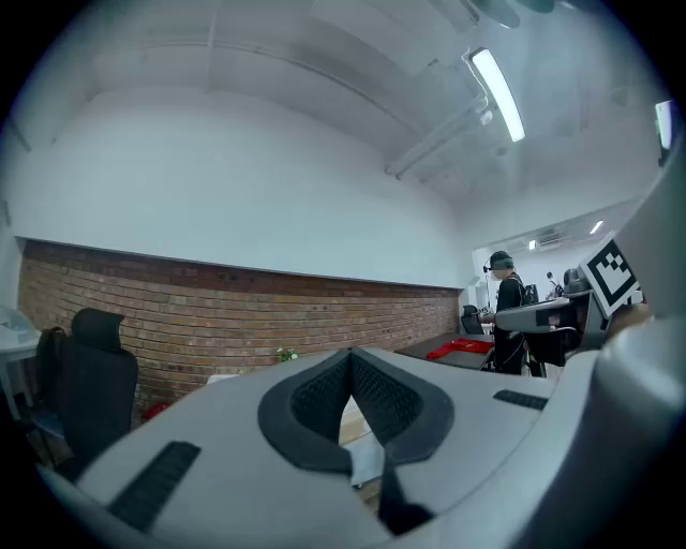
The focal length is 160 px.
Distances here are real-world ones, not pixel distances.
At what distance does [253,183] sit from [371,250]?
1048 millimetres

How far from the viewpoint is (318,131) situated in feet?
4.364

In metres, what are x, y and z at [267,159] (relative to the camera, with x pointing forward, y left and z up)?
(1.009, 0.590, 0.849)

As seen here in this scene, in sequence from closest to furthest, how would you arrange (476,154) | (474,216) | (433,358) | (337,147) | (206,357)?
(206,357)
(433,358)
(337,147)
(476,154)
(474,216)

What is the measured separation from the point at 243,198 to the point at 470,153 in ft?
9.571

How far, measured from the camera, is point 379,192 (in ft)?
5.350

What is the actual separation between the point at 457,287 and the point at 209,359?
3.044 meters

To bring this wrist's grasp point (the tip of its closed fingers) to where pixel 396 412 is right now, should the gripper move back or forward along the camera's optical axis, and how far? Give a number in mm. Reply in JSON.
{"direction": "back", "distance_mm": 43}

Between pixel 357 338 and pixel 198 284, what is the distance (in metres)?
1.237

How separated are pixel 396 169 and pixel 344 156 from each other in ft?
2.315

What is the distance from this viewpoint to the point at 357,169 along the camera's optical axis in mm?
1508

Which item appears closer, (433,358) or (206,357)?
(206,357)

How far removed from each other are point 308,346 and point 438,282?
1.775 metres

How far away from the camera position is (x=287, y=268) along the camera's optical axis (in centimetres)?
98.5

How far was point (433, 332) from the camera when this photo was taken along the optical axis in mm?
1971

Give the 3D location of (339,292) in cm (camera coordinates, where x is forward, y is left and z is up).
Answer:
(131.7, 5.4, -16.9)

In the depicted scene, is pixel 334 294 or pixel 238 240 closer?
pixel 238 240

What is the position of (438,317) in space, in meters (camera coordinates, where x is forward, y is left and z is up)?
(2.098, -1.336, -0.667)

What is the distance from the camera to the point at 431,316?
199.1 cm

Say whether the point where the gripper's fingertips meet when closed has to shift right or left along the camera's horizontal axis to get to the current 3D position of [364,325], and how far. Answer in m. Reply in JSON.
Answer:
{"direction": "right", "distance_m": 0.162}

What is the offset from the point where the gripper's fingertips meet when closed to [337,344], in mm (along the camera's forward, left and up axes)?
(1108, 77, -527)

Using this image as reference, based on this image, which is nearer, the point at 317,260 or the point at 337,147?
the point at 317,260

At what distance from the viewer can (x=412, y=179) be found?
2121 mm

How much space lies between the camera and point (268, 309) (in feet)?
3.298

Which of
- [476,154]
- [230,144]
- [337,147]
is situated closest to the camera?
[230,144]

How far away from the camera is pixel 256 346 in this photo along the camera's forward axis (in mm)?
915

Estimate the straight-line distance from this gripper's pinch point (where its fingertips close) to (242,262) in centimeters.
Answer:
95.5
